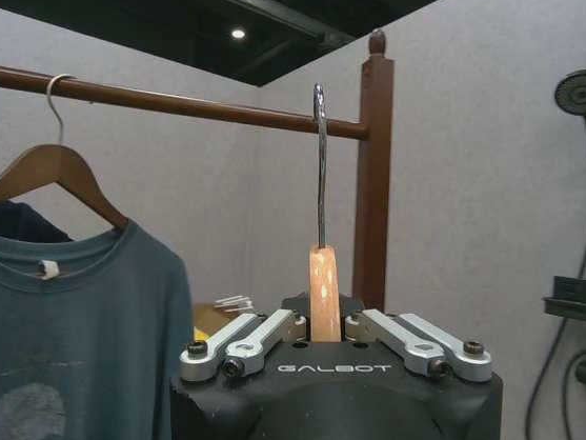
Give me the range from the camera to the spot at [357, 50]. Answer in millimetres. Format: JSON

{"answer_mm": 1901}

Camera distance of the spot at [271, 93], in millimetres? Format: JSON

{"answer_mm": 2603}

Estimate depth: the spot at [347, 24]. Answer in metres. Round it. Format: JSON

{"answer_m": 4.31}

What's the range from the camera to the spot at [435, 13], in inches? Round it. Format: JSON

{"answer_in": 62}

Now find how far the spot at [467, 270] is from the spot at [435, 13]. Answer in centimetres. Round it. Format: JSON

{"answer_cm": 99}

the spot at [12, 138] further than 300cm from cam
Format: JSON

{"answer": false}

